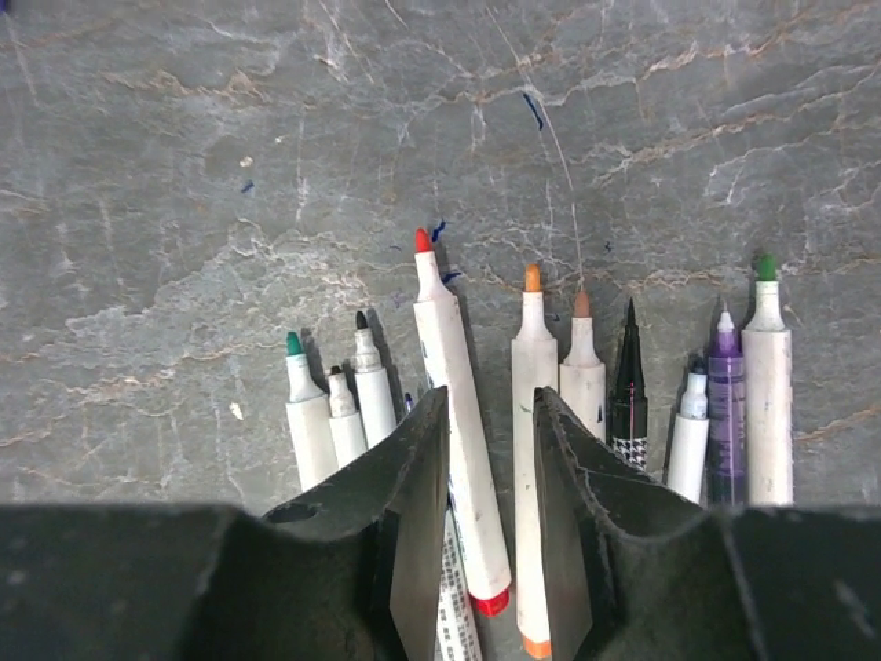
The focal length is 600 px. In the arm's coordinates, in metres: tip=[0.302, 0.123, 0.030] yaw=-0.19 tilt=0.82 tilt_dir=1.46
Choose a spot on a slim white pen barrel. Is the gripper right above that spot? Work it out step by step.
Slim white pen barrel: pixel (688, 439)
Where the gripper would land: (499, 383)
Offset right in the picture ~ 0.052 m
Offset up in the picture ~ -0.013 m
Picture right, in the arm's axes = (cos(yaw), sin(yaw)) = (cos(-0.19), sin(-0.19)) = (0.982, -0.189)
Picture up, in the arm's axes = (-sin(yaw), cos(yaw)) = (0.189, 0.982)
Move = offset right * picture right + offset up * picture up = 0.052 * (0.982, -0.189) + (-0.013) * (0.189, 0.982) = (0.049, -0.023) m
Goal = tip + move = (0.302, 0.123) + (0.049, -0.023) = (0.351, 0.100) m
Distance to move = sqrt(0.049**2 + (-0.023)**2) = 0.054 m
Lined up (within 0.02 m)? 0.054 >= 0.02, so no
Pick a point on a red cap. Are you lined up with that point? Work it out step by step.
Red cap: pixel (490, 606)
Where the gripper would land: (499, 383)
Offset right in the picture ~ -0.002 m
Offset up in the picture ~ -0.064 m
Picture right, in the arm's axes = (cos(yaw), sin(yaw)) = (cos(-0.19), sin(-0.19)) = (0.982, -0.189)
Picture up, in the arm's axes = (-sin(yaw), cos(yaw)) = (0.189, 0.982)
Move = offset right * picture right + offset up * picture up = -0.002 * (0.982, -0.189) + (-0.064) * (0.189, 0.982) = (-0.014, -0.062) m
Goal = tip + move = (0.302, 0.123) + (-0.014, -0.062) = (0.288, 0.061) m
Distance to move = sqrt((-0.014)**2 + (-0.062)**2) = 0.064 m
Lined up (within 0.02 m)? 0.064 >= 0.02, so no
